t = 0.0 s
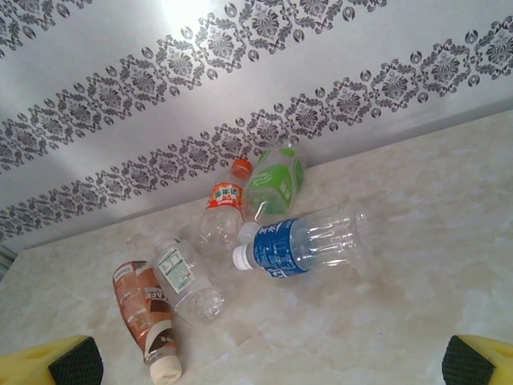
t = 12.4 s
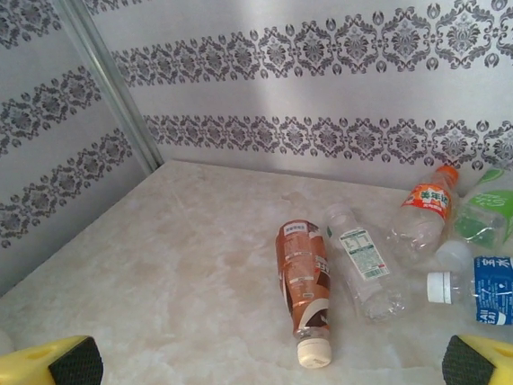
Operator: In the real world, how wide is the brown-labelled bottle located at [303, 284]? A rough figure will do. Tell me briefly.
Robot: Somewhere near 5 cm.
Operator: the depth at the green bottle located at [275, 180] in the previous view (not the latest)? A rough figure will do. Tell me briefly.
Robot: 45 cm.
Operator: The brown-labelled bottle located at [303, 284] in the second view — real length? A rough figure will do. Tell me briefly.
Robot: Maybe 17 cm.
